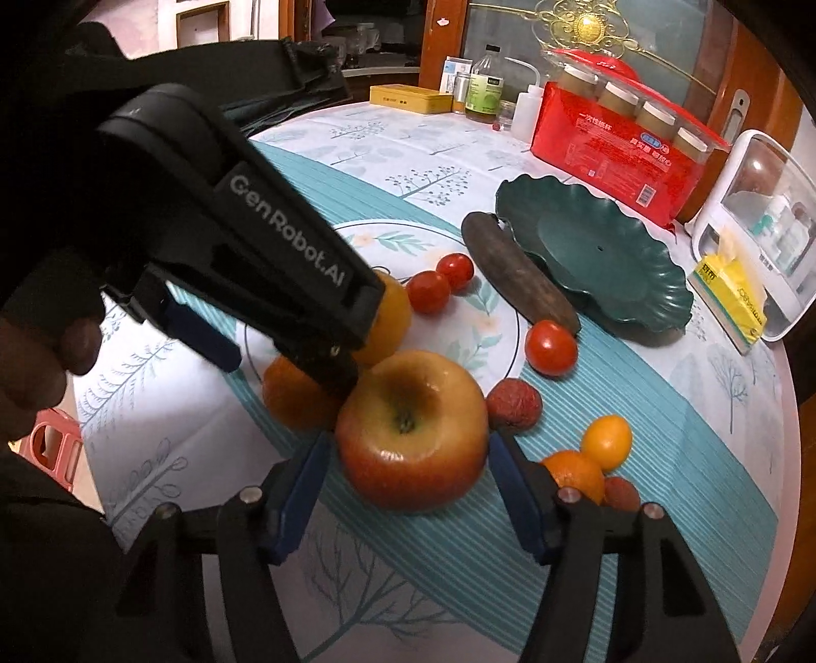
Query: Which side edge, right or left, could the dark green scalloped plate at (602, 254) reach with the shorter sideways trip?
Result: right
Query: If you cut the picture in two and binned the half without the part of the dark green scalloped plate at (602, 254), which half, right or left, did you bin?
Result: left
